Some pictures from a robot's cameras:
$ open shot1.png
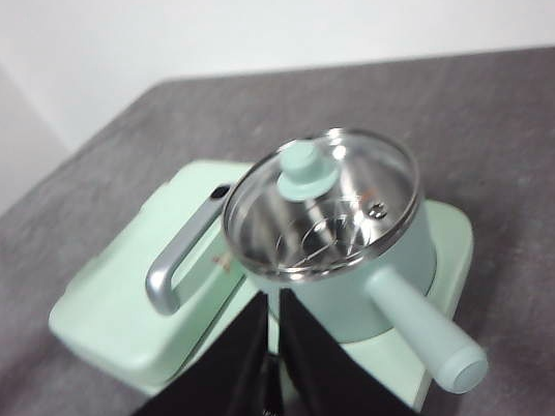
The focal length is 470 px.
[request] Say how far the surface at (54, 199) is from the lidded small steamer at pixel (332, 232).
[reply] roughly 66.4 centimetres
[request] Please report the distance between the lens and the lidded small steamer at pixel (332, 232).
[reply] It's about 35.6 centimetres away.
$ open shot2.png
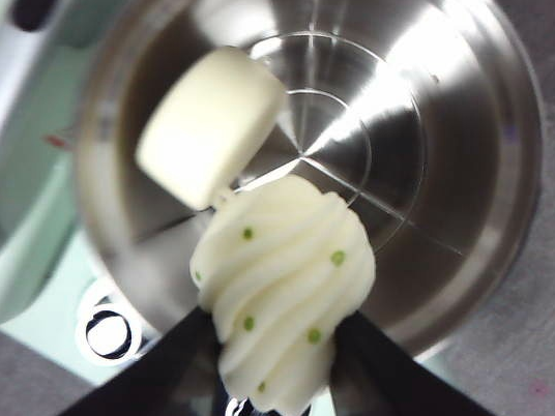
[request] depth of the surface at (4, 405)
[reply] Maybe 33.0 centimetres.
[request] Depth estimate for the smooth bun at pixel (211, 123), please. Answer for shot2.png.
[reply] Its depth is about 16.4 centimetres.
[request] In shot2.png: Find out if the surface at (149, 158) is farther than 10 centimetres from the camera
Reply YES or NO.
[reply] YES.
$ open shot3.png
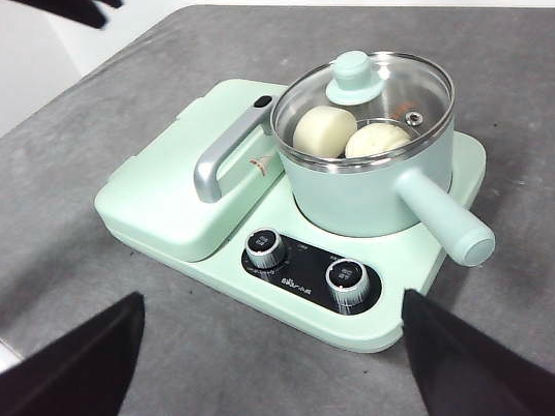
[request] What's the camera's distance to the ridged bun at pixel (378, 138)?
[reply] Roughly 40.1 centimetres from the viewpoint.
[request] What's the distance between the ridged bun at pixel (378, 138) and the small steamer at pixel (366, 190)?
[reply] I'd say 5.6 centimetres.
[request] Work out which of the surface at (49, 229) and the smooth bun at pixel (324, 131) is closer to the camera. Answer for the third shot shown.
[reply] Pretty sure it's the smooth bun at pixel (324, 131).
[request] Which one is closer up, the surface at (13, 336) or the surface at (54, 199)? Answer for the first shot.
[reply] The surface at (13, 336) is closer.
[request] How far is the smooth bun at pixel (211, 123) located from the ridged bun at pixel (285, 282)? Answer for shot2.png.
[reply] Looks like 8.2 centimetres.
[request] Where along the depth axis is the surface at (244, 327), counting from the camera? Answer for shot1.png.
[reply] 9.9 centimetres.
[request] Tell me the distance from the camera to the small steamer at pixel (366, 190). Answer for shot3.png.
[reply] Roughly 37.3 centimetres from the viewpoint.
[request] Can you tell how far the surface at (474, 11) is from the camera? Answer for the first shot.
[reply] Somewhere near 66.6 centimetres.
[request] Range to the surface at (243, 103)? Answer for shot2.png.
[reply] Estimated at 16.8 centimetres.
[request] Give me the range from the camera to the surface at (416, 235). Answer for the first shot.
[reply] I'd estimate 33.2 centimetres.
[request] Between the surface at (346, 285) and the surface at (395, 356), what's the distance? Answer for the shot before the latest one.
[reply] About 1.9 centimetres, straight-line.
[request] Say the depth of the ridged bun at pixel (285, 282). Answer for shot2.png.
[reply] 10.1 centimetres or so.
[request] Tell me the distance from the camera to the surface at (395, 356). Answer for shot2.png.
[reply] 8.7 centimetres.
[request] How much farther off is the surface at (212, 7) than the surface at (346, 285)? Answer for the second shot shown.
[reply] 6.5 centimetres.
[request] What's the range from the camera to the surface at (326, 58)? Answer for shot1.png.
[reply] Estimated at 85.2 centimetres.
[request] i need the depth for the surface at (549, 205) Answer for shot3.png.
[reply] I'd say 45.7 centimetres.
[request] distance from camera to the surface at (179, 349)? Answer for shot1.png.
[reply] The depth is 39.5 centimetres.
